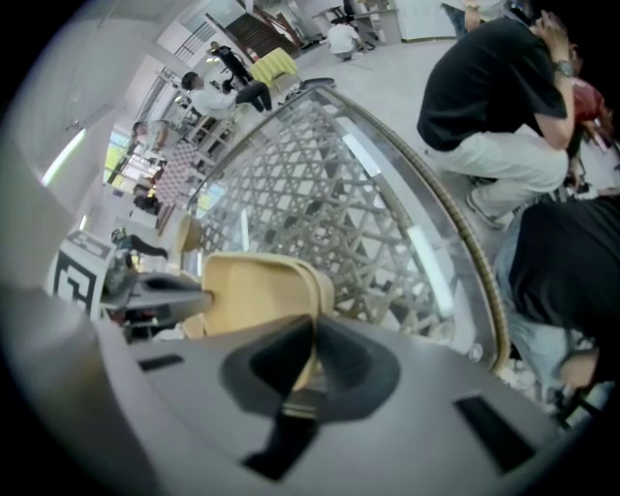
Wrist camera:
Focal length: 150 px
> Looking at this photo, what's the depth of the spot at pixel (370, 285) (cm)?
Approximately 14.4 cm.
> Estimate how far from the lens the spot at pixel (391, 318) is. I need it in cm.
Approximately 12.6 cm.
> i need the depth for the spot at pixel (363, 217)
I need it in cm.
Approximately 16.0 cm.
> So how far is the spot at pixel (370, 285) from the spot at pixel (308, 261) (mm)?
Approximately 80 mm.
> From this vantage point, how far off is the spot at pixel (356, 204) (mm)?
Approximately 168 mm.
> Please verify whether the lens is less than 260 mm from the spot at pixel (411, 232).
Yes.
